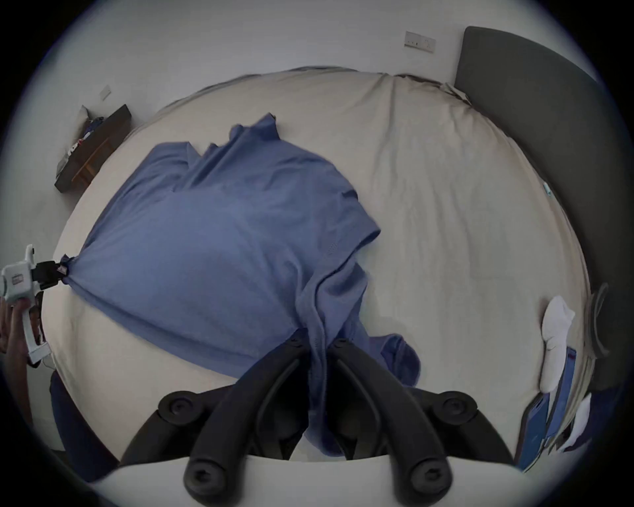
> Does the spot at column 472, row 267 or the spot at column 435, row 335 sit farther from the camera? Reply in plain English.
The more distant is the spot at column 472, row 267.
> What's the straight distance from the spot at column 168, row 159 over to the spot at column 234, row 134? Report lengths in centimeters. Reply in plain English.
Straight line: 17.0 centimeters.
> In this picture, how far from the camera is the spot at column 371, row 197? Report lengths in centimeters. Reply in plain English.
Estimated at 21.2 centimeters.
